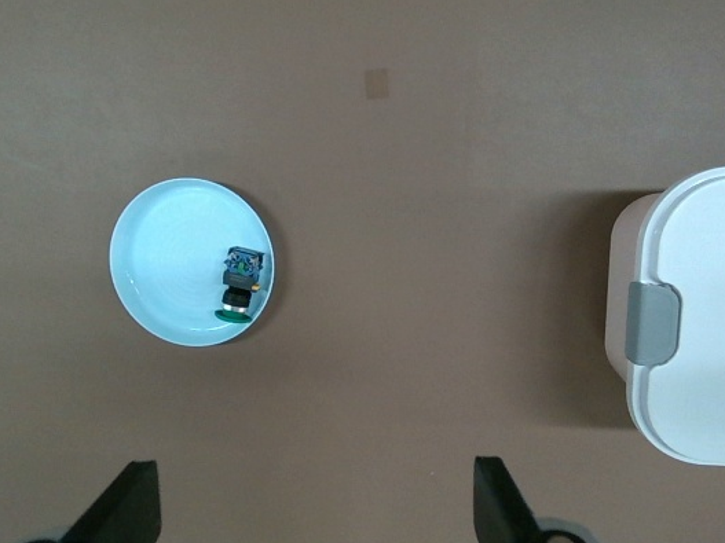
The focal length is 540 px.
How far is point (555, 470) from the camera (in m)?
0.59
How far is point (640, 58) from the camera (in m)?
0.52
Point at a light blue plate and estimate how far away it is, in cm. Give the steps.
Location: (176, 233)
Edges: (192, 179), (192, 345)
Apparent size = 345 − 179 = 166 px
True size ≈ 18.3 cm
Depth = focal length × true size / apparent size = 540 × 18.3 / 166 = 59.5 cm
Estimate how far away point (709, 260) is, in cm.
39.7
